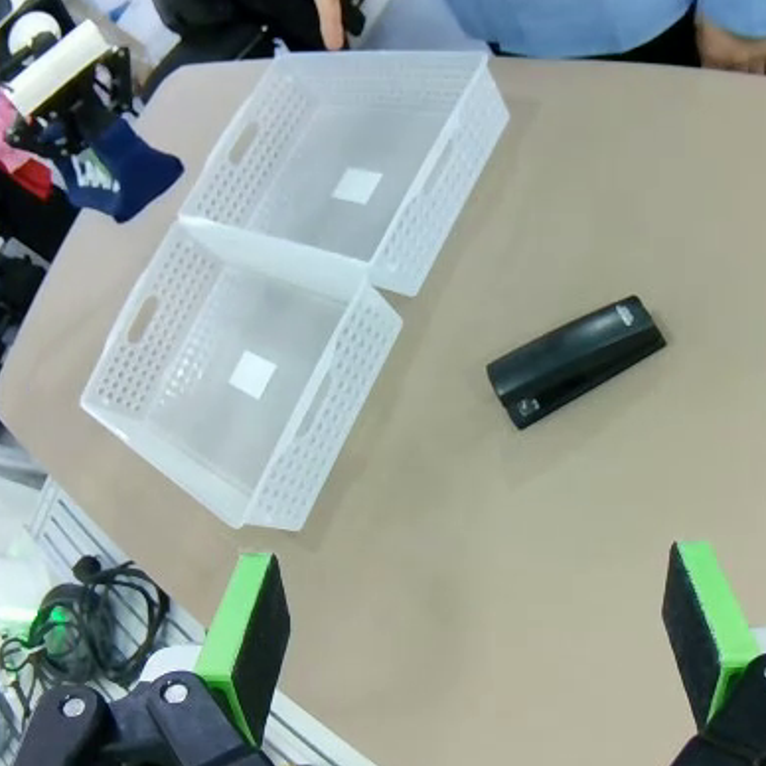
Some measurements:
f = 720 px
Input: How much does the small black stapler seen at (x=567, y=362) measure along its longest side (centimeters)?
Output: 11.1
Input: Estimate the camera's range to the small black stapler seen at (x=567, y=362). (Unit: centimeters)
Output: 45.6
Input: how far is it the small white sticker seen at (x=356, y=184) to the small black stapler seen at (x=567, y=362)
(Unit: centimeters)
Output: 33.0
